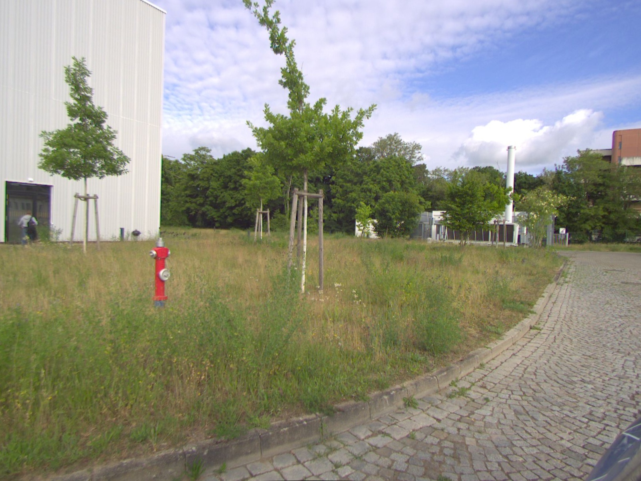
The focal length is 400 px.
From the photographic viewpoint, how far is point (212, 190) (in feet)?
257

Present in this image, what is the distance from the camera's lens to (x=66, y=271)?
8177 millimetres

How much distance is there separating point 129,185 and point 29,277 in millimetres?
17272

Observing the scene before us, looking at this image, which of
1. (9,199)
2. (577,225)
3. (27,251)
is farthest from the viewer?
(577,225)

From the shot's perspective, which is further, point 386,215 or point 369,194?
point 369,194

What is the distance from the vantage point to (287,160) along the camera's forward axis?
26.1 feet

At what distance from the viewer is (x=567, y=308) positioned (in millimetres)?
8352

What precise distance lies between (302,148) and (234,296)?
3083 mm

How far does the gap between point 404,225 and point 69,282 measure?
37.4 meters

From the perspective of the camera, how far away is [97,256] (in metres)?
11.2

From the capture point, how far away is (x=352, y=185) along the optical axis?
6527cm

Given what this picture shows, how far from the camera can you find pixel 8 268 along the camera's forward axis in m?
8.10

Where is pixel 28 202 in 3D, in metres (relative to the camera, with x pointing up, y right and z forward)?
(2.13, -16.76, 22.59)

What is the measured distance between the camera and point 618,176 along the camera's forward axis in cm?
5978

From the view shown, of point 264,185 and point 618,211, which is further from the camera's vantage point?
point 618,211

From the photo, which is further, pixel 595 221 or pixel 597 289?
pixel 595 221

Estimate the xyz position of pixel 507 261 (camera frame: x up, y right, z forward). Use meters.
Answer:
(-0.88, 7.95, 17.05)

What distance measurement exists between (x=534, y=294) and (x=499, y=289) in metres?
1.11

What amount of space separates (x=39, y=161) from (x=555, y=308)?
15.6m

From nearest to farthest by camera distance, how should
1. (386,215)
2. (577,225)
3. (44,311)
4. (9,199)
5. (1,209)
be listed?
(44,311), (1,209), (9,199), (386,215), (577,225)

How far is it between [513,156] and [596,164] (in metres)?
32.2

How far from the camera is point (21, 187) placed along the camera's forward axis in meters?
22.3

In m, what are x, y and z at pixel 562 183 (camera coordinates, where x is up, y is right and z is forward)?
(8.61, 37.89, 62.63)
